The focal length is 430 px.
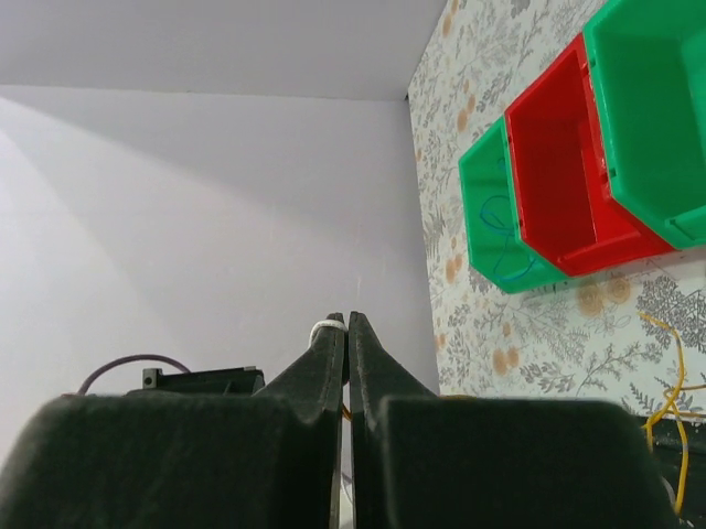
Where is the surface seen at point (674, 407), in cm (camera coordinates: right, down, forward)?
(26.2, 11.3, 35.0)

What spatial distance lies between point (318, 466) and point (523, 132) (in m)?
0.452

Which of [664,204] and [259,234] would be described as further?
[259,234]

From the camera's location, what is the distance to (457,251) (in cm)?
76.3

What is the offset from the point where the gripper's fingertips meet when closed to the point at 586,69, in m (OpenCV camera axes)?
(0.180, -0.172, 0.180)

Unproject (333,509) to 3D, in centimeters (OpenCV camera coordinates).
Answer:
(-0.3, 4.0, 7.1)

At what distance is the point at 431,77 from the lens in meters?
0.857

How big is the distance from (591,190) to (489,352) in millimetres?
311

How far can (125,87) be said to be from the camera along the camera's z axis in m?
0.967

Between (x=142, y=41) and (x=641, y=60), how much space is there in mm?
877

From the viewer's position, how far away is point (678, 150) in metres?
0.308

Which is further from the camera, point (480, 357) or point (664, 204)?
point (480, 357)

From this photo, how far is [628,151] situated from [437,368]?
0.690 m

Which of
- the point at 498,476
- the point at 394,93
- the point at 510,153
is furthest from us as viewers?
the point at 394,93

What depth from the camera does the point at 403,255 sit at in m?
0.976

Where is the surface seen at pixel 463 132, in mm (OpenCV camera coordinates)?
(185, -229, 723)

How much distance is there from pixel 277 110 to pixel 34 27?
1.558 feet

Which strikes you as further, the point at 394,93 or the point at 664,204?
the point at 394,93

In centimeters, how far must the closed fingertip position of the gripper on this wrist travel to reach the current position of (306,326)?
76.5

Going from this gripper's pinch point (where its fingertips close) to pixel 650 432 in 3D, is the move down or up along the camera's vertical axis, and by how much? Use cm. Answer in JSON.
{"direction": "down", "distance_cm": 12.2}

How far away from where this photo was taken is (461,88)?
72.3 cm

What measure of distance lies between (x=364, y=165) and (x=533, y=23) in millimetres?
531

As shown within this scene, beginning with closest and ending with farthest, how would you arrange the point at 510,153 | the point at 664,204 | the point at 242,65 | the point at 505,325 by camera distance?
1. the point at 664,204
2. the point at 510,153
3. the point at 505,325
4. the point at 242,65

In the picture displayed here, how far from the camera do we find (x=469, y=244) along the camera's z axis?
1.763 ft

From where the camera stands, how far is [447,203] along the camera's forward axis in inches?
31.52

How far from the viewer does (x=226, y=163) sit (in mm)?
959

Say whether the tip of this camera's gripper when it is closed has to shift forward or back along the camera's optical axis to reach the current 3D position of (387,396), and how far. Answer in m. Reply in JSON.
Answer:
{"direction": "back", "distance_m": 0.073}
